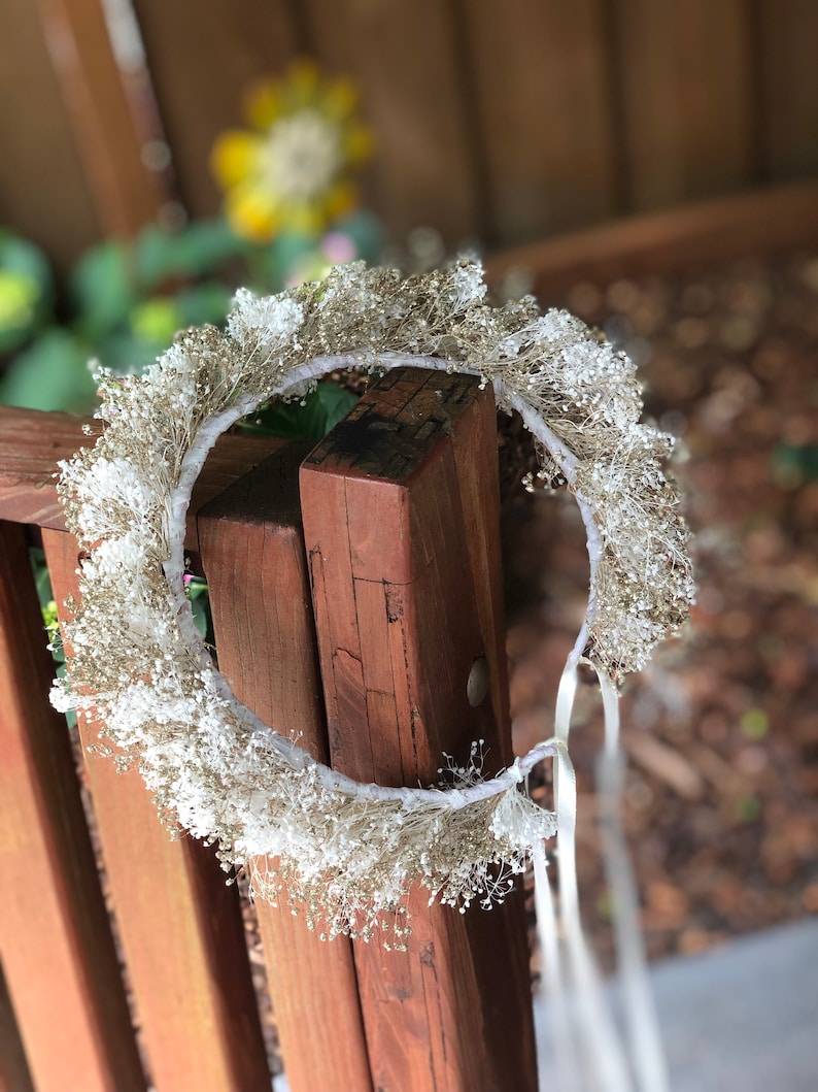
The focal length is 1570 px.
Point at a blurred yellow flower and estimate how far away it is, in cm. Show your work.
Pixel: (292, 156)
Opposite edges: (247, 237), (333, 79)
Span in pixels = sqrt((333 - 247)^2 + (237 - 79)^2) = 180 px
Real span ≈ 11.0 cm
Distance from the camera = focal length * real span / span in pixels = 1570 * 11.0 / 180 = 95.9 cm
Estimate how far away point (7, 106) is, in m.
0.965
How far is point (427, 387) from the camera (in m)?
0.329
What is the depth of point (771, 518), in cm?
90.1
